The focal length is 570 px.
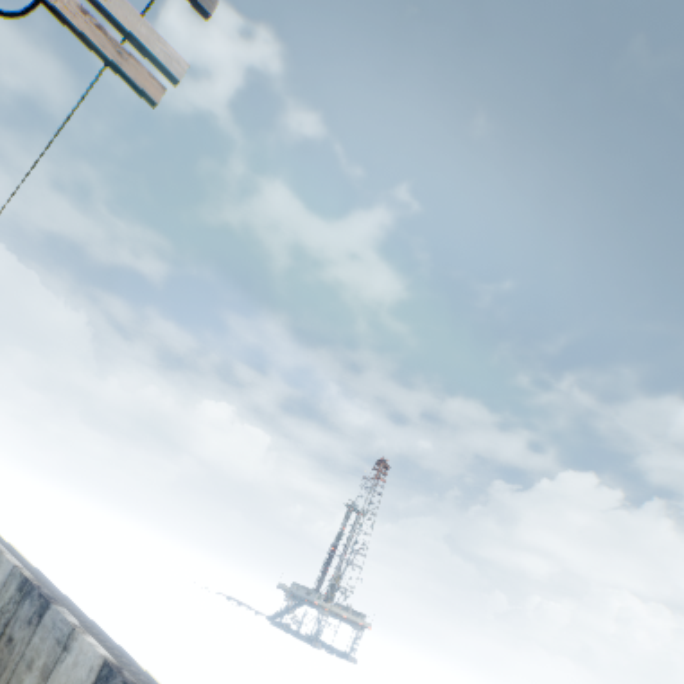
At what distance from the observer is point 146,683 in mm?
20623

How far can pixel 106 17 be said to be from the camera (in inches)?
110

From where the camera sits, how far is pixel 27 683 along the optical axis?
272 inches

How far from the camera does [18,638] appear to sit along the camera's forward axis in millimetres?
7838

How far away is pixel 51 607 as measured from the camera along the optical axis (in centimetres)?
770

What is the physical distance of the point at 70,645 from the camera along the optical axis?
6735 mm

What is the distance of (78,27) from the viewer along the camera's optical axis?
293 centimetres

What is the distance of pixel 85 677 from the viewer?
6108mm

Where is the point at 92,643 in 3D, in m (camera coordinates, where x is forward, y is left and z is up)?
(6.53, 3.21, -3.88)

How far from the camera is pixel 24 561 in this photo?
3710cm
